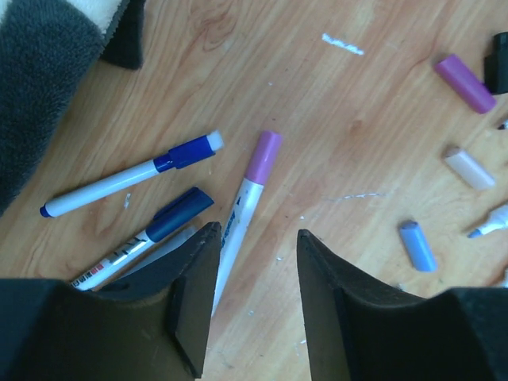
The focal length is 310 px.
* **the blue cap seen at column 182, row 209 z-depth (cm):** 17.6
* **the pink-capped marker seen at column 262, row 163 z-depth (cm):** 17.4
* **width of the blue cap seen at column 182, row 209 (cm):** 1.6
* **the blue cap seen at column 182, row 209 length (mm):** 41
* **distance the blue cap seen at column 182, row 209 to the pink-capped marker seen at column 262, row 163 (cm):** 5.2
